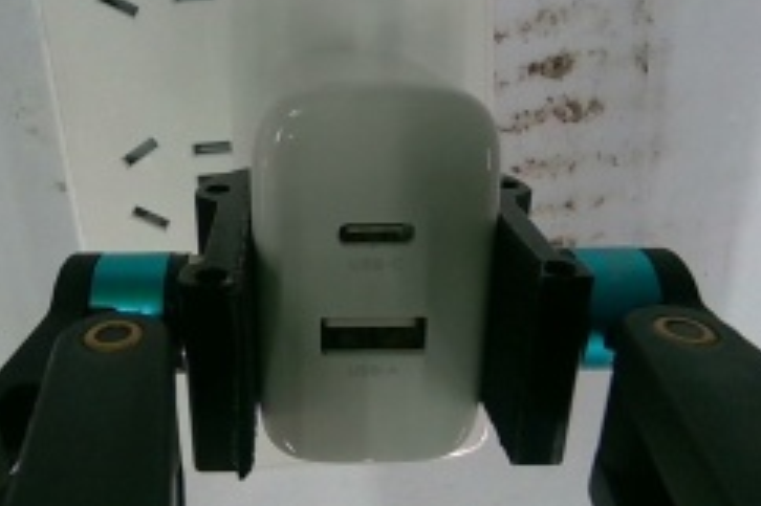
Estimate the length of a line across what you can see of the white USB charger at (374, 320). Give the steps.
Actual size: about 5.5 cm
Endpoints: (374, 86), (374, 460)
Size in the image = 460 - 86 = 374 px
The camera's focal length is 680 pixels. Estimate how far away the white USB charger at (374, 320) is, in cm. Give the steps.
Distance from the camera = focal length * actual size / size in the image = 680 * 5.5 / 374 = 10.0 cm
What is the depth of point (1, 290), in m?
0.17
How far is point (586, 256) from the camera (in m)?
0.09
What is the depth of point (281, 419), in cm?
10.2
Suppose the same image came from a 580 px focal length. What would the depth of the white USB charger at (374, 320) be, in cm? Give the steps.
Distance from the camera = focal length * actual size / size in the image = 580 * 5.5 / 374 = 8.5 cm
